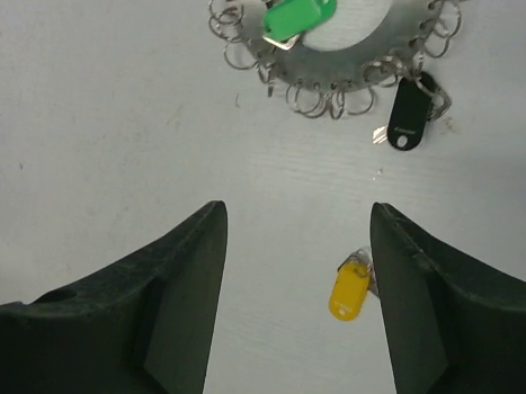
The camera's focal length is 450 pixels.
[request] If a vertical line is drawn on the image halfway between the green key at (310, 8) and the dark key tag at (412, 110), is the green key at (310, 8) to its left or right?
[reply] left
[request] With x increasing rightward in the image, would sorting the list [the green key at (310, 8), the dark key tag at (412, 110)] by descending x leave it unchanged?
[reply] no
[request] A graduated filter darkens the photo progressively toward its top edge. Which of the yellow key at (351, 284) or the green key at (310, 8) gets darkened more?
[reply] the green key
[request] A scanner reads this picture one horizontal line at a time, beginning with the bottom line. Which of the dark key tag at (412, 110) or the green key at (310, 8) does it reach first?
[reply] the dark key tag
